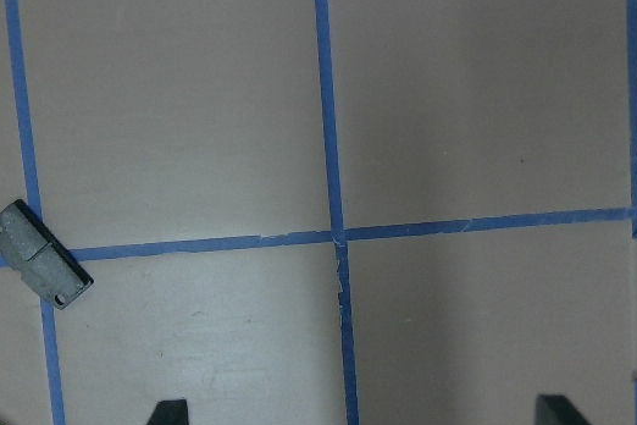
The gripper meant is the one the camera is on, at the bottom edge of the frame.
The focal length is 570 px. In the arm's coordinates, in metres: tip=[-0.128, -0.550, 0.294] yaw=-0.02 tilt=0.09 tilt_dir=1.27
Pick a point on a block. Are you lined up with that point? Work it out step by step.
Block: pixel (39, 254)
Where the gripper would land: (324, 267)
Gap right in the image ≈ -0.223 m
Gap up in the image ≈ 0.018 m
Image right, in the arm's axes = (cos(yaw), sin(yaw)) = (cos(-0.02), sin(-0.02)) = (1.000, -0.020)
Image up, in the arm's axes = (-sin(yaw), cos(yaw)) = (0.020, 1.000)
Move = gap right × image right + gap up × image up = -0.223 × (1.000, -0.020) + 0.018 × (0.020, 1.000) = (-0.223, 0.022) m
New position = tip + move = (-0.128, -0.550) + (-0.223, 0.022) = (-0.351, -0.528) m
Distance to move = √((-0.223)² + 0.022²) = 0.224 m
Lined up (within 0.02 m)? 0.224 ≥ 0.02, so no
